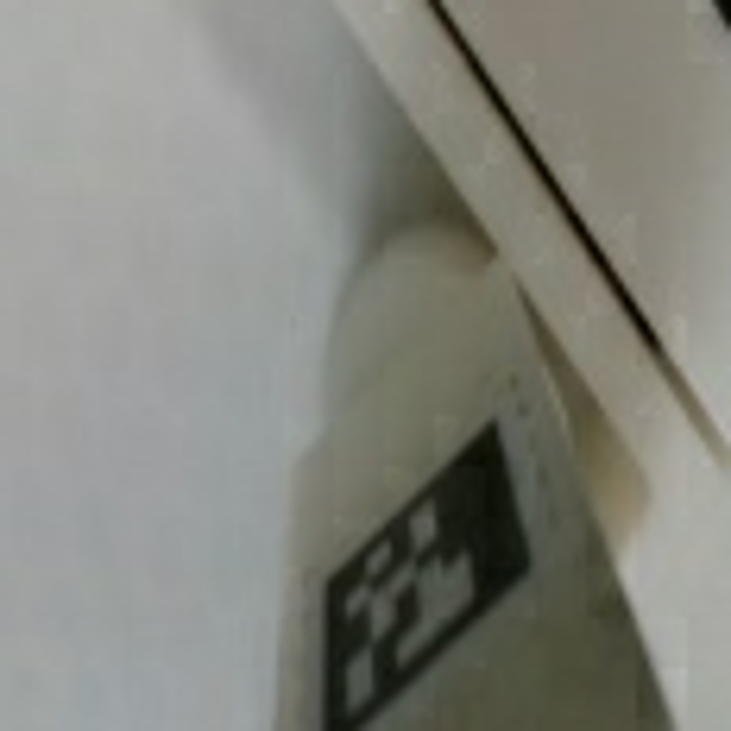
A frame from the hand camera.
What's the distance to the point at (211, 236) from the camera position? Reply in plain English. Relative to the camera, the point at (211, 236) sits at a depth of 14.9 centimeters.
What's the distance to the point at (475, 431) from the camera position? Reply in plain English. Relative to the camera, the point at (475, 431) sits at a depth of 10.5 centimeters.
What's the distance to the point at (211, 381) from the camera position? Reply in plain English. Relative to the camera, the point at (211, 381) sits at a depth of 15.3 centimeters.
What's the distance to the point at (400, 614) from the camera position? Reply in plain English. Relative to the camera, the point at (400, 614) sits at a depth of 9.2 centimeters.
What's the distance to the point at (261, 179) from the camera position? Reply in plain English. Relative to the camera, the point at (261, 179) sits at a depth of 14.8 centimeters.
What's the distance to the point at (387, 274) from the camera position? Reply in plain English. Relative to the camera, the point at (387, 274) sits at a depth of 14.4 centimeters.
